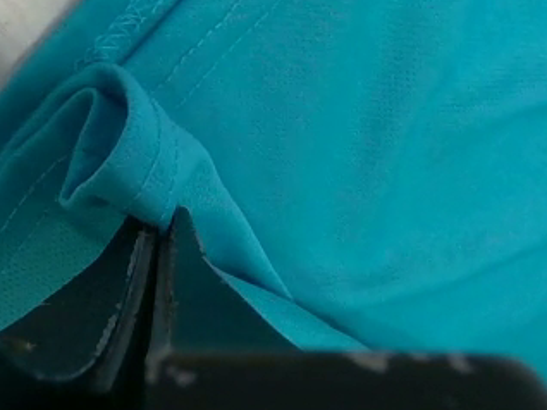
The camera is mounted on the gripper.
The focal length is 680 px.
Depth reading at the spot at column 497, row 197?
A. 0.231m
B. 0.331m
A
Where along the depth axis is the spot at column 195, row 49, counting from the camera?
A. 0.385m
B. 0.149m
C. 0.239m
B
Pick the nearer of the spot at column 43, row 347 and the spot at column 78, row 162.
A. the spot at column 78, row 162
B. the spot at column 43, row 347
B
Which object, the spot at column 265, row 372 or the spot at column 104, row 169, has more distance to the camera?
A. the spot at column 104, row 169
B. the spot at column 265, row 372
A
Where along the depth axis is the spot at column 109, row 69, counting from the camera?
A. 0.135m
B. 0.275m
A
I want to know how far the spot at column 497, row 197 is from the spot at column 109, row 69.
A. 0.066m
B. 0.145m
B
